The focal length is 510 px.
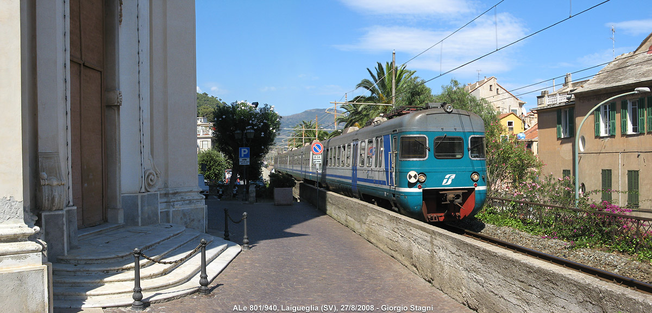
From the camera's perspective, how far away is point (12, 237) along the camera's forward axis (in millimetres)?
6121

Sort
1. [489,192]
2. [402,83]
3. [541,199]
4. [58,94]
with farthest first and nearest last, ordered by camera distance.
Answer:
1. [402,83]
2. [489,192]
3. [541,199]
4. [58,94]

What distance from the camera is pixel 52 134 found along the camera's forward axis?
790 centimetres

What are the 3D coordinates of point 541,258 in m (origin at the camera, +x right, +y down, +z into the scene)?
(4.50, 2.12, 10.55)

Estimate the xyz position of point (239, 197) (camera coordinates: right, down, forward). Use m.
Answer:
(-4.94, 2.35, 29.02)

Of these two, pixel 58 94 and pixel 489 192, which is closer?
pixel 58 94

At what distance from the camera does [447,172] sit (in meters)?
12.9

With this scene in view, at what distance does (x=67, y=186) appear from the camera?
8500mm

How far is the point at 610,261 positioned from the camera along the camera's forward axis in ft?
38.1

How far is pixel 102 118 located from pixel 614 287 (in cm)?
1037

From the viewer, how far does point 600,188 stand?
24.8 meters

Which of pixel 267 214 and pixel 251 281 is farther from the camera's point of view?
pixel 267 214

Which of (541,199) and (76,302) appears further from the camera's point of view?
(541,199)

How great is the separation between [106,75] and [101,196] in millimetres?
2789

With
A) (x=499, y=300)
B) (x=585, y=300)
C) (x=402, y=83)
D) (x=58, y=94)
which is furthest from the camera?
(x=402, y=83)

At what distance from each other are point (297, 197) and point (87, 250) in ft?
71.3

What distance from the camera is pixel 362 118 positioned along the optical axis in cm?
4197

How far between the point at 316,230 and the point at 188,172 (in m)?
4.13

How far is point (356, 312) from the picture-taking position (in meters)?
7.08

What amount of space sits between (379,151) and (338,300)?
23.8 feet

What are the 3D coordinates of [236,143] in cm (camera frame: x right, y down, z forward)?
(-601, -85, 3381)

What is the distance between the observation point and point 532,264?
19.7 feet

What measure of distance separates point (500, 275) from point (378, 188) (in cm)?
790
